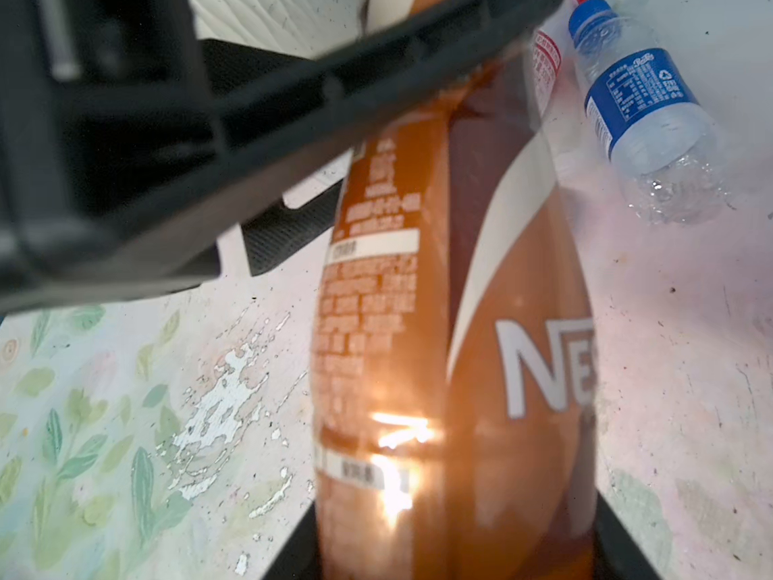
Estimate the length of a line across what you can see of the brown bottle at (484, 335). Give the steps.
True size ~ 4.5 cm
Opposite edges: (314, 335), (593, 335)
Size in the image = 593 - 314 = 279 px
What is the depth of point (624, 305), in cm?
27.6
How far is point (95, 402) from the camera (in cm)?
40.4
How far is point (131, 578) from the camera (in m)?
0.33
